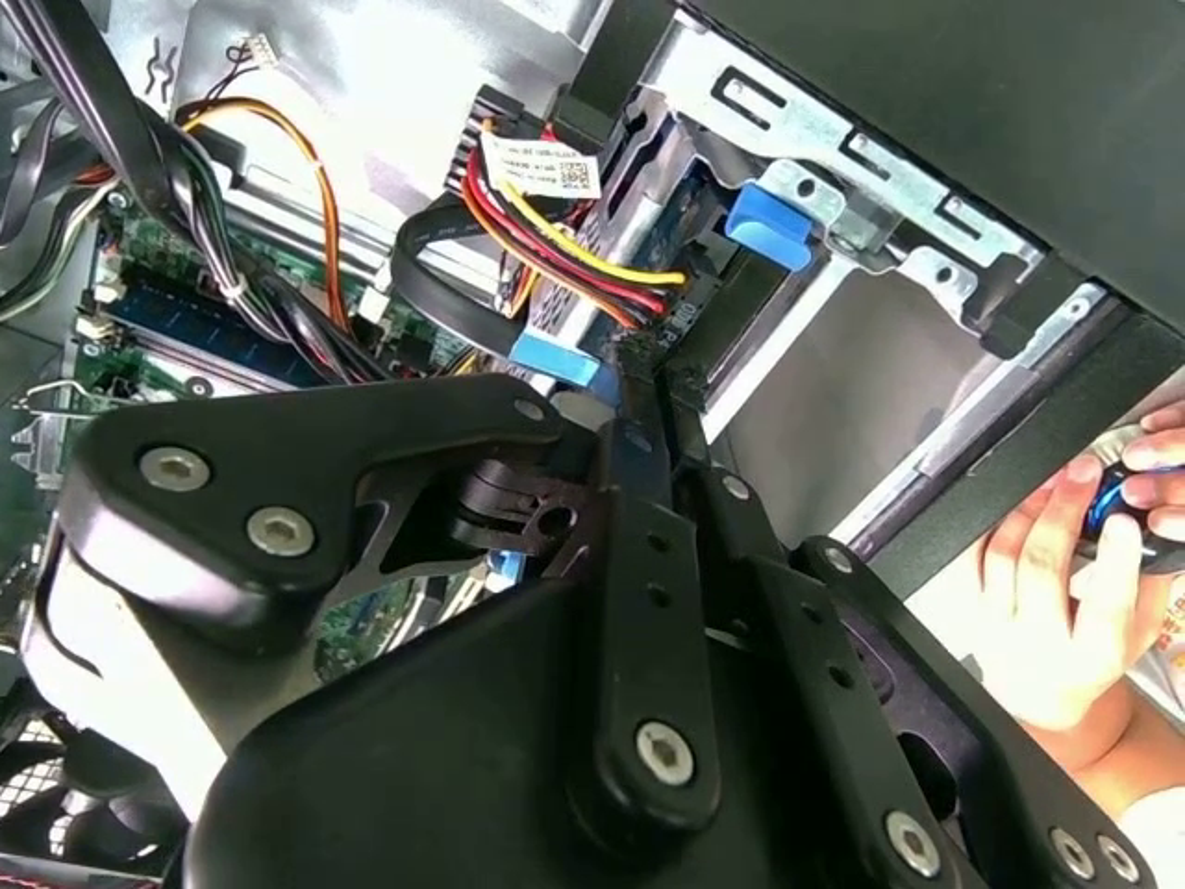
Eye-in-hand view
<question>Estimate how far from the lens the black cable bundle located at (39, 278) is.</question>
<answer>11.3 inches</answer>
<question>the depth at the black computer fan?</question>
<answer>12.3 inches</answer>
